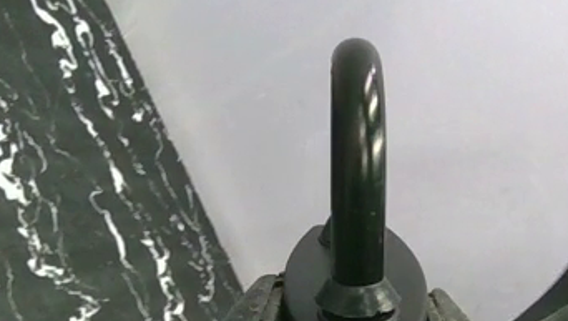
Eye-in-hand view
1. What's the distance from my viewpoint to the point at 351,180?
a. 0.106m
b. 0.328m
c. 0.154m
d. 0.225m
a. 0.106m
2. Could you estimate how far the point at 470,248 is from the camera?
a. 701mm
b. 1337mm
a. 701mm
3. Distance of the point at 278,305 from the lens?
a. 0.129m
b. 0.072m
a. 0.129m
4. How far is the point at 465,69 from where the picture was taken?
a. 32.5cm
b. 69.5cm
b. 69.5cm
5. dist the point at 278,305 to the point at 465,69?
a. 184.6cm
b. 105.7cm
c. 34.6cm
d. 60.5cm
d. 60.5cm
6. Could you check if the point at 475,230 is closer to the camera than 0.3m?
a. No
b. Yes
a. No
